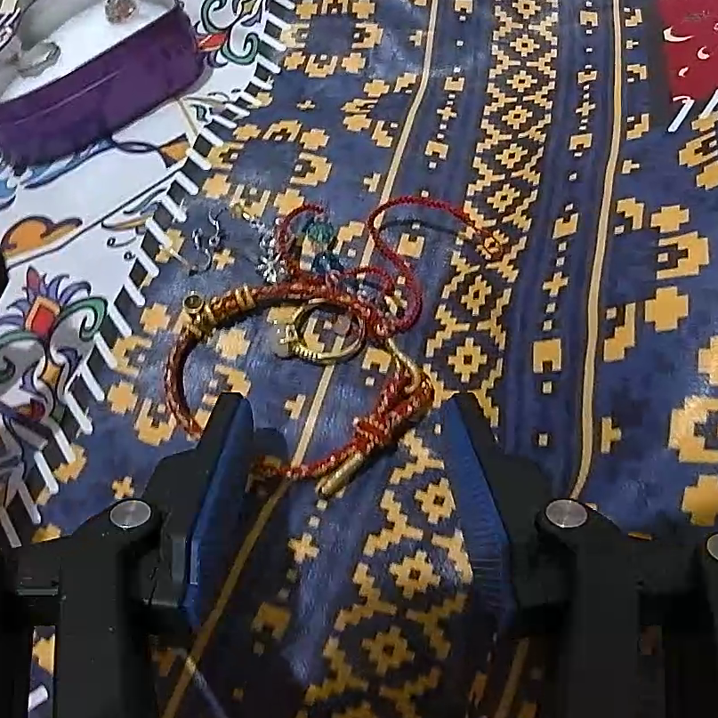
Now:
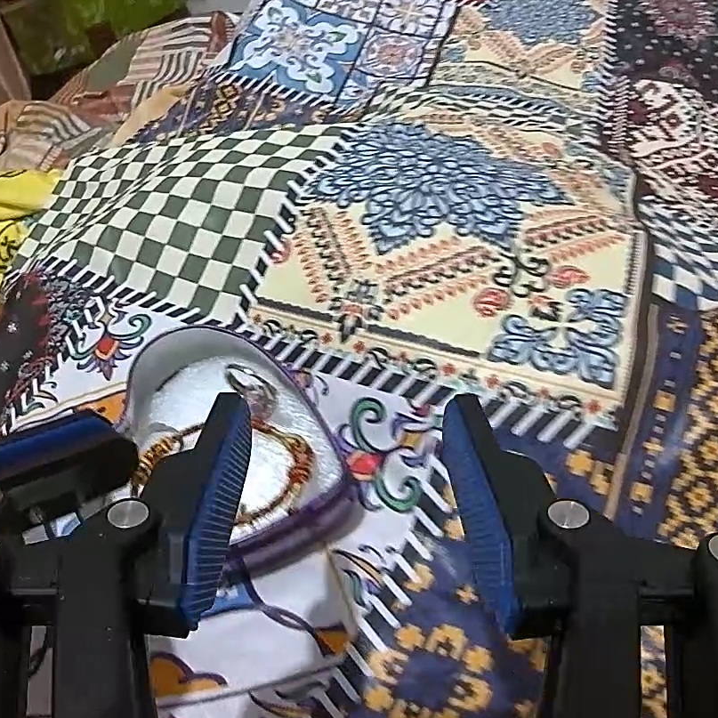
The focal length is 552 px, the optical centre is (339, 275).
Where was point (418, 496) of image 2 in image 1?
[257, 46]
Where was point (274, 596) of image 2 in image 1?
[129, 136]
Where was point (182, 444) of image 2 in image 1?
[57, 44]
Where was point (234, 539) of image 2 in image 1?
[84, 62]
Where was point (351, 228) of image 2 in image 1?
out of view
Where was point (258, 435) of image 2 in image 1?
[118, 22]
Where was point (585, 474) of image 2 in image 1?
out of view
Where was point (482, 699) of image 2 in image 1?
[324, 174]
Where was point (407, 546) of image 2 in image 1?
[250, 85]
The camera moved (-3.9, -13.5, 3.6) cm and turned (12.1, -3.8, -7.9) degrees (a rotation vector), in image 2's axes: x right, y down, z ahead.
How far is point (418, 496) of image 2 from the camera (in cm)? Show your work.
Match in image 1: (257, 46)
Lens distortion: too large to triangulate
Estimated depth: about 19.6 cm
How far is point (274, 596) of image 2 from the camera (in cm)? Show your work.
Match in image 1: (129, 136)
Lens distortion: too large to triangulate
Estimated depth: about 17.3 cm
